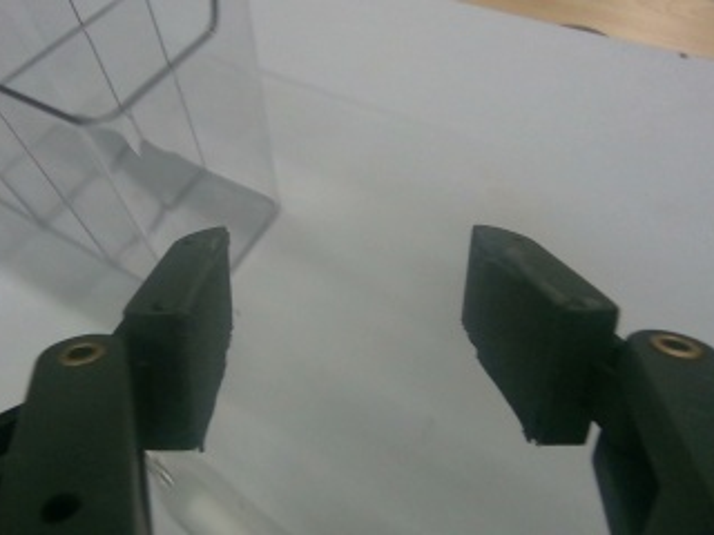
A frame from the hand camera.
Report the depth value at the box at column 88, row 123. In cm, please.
10.0 centimetres.

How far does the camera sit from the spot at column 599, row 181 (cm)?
21.0 centimetres.

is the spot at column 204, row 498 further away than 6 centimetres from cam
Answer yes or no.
Yes.

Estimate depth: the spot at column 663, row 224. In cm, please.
19.8 centimetres.

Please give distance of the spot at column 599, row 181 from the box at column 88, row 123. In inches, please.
7.6 inches.

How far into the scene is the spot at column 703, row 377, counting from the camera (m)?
0.066 metres.

